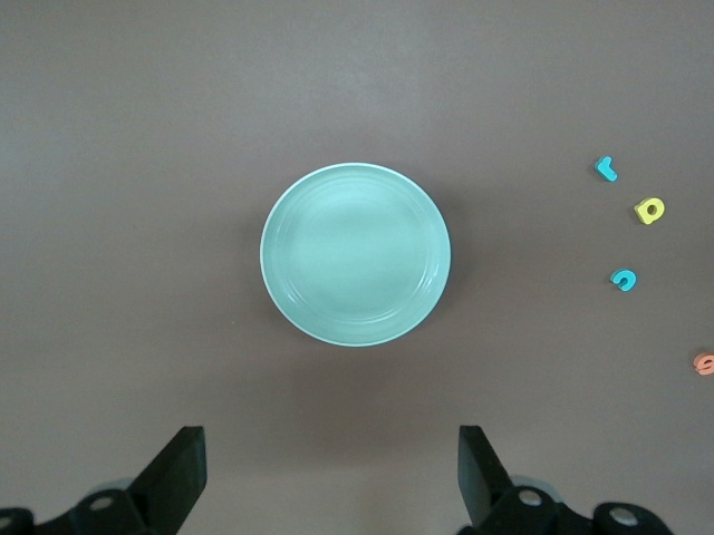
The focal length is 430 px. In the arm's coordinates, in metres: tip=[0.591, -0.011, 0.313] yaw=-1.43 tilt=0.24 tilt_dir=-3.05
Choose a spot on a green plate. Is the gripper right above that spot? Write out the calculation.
Green plate: pixel (355, 250)
Going straight down, the gripper lands at: (353, 237)
Offset right in the picture ≈ 0.002 m
Offset up in the picture ≈ -0.014 m
Picture right, in the arm's axes = (cos(yaw), sin(yaw)) = (cos(-1.43), sin(-1.43)) = (0.140, -0.990)
Picture up, in the arm's axes = (-sin(yaw), cos(yaw)) = (0.990, 0.140)
Move = offset right × picture right + offset up × picture up = 0.002 × (0.140, -0.990) + (-0.014) × (0.990, 0.140) = (-0.014, -0.004) m
New position = tip + move = (0.591, -0.011) + (-0.014, -0.004) = (0.577, -0.015) m
Length of the move = √((-0.014)² + (-0.004)²) = 0.015 m
Lined up (within 0.02 m)? 0.015 < 0.02, so yes
